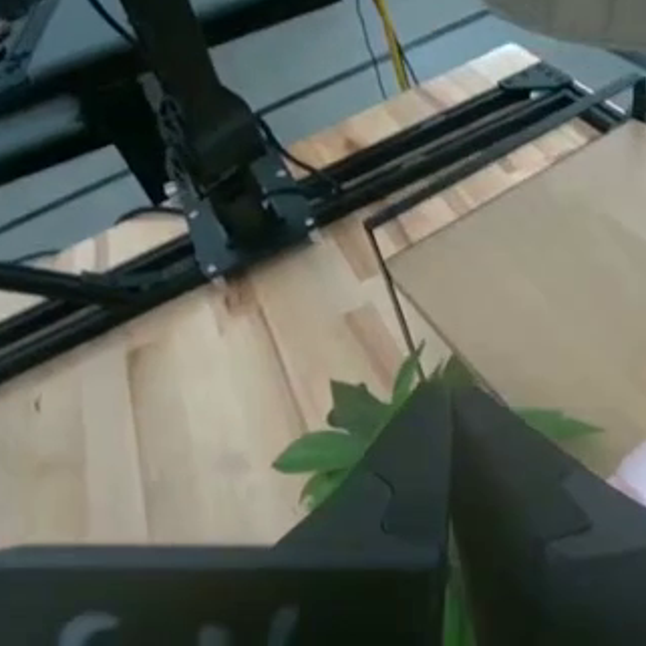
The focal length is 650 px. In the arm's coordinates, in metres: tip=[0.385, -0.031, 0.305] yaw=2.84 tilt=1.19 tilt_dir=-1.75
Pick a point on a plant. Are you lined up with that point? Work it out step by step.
Plant: at (323, 455)
Where the gripper would land if lowered straight down: below the picture
Offset right in the picture ≈ -0.080 m
Offset up in the picture ≈ 0.081 m
Picture right, in the arm's axes = (cos(yaw), sin(yaw)) = (cos(2.84), sin(2.84)) = (-0.955, 0.297)
Picture up, in the arm's axes = (-sin(yaw), cos(yaw)) = (-0.297, -0.955)
Move = offset right × picture right + offset up × picture up = -0.080 × (-0.955, 0.297) + 0.081 × (-0.297, -0.955) = (0.052, -0.101) m
Goal = tip + move = (0.385, -0.031) + (0.052, -0.101) = (0.437, -0.132) m
Length of the move = √(0.052² + (-0.101)²) = 0.114 m
Lined up (within 0.02 m)? 0.114 ≥ 0.02, so no
